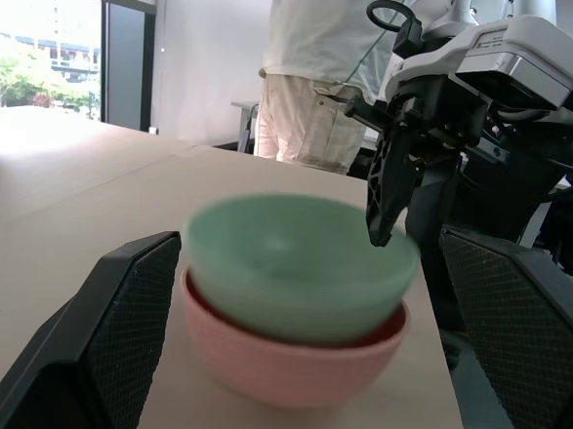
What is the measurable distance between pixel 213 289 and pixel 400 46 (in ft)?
0.670

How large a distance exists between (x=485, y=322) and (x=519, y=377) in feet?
0.043

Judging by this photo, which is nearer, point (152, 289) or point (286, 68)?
point (152, 289)

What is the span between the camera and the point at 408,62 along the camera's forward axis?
257 mm

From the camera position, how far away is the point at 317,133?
96.8 cm

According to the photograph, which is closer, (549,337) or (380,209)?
(549,337)

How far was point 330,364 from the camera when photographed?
0.170m

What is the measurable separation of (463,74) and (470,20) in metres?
0.108

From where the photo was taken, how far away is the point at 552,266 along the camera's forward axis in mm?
72

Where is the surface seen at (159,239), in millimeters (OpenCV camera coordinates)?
(-30, 6, 91)

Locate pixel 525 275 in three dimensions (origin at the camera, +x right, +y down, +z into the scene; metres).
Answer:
(0.043, 0.011, 0.070)

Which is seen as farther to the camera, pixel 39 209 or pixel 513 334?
pixel 39 209

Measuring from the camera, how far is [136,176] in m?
0.525

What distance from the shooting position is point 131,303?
0.230 feet

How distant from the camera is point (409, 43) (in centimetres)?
25.9

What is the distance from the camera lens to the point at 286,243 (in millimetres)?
284

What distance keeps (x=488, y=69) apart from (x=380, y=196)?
0.086 meters

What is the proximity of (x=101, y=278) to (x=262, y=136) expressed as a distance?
94.2cm

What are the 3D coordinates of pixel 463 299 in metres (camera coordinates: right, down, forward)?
(0.042, 0.020, 0.092)

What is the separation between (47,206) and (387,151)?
35.6 cm

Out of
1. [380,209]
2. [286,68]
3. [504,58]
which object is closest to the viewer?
[504,58]

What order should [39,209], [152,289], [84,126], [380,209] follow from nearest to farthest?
[152,289] < [380,209] < [39,209] < [84,126]

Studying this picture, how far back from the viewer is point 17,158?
0.511 m
